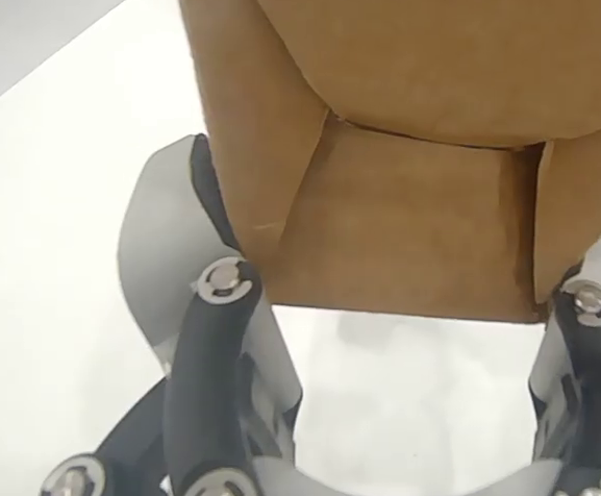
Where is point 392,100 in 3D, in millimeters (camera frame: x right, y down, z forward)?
(12, -20, 67)

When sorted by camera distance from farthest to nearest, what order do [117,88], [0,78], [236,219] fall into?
[0,78] > [117,88] > [236,219]

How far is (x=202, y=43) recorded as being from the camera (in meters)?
0.067

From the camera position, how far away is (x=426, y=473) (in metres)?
0.297

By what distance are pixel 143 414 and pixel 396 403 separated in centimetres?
25.1

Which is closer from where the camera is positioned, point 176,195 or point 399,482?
point 176,195

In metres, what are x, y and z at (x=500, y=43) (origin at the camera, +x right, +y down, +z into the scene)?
(0.024, -0.025, 0.056)

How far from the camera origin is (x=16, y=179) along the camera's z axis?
409 millimetres

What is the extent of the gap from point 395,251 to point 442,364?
0.832 ft

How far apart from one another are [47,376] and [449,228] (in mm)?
297

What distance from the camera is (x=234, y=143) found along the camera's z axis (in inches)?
3.18

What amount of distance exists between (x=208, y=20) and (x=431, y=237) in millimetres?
60

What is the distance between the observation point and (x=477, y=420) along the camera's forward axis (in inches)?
12.34

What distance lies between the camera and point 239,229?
99mm

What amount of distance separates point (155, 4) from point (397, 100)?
0.575m

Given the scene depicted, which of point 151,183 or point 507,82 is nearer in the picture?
point 507,82

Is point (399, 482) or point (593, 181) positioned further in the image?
point (399, 482)

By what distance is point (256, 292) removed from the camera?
9.4 cm

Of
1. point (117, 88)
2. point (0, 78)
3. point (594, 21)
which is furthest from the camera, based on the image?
point (0, 78)

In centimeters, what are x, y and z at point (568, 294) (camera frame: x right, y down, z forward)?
(5.1, 1.0, 9.0)

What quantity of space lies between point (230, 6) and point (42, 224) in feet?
1.208

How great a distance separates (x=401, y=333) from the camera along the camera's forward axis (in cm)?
34.7

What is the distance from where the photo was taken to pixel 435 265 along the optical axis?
0.105 meters
